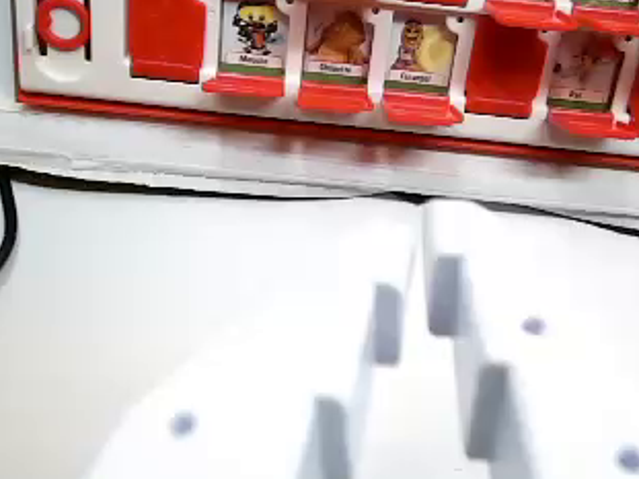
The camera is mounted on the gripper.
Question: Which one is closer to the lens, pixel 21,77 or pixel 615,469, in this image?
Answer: pixel 615,469

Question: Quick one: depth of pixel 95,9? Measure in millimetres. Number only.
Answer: 254

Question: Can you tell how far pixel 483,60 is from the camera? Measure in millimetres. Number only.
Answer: 262

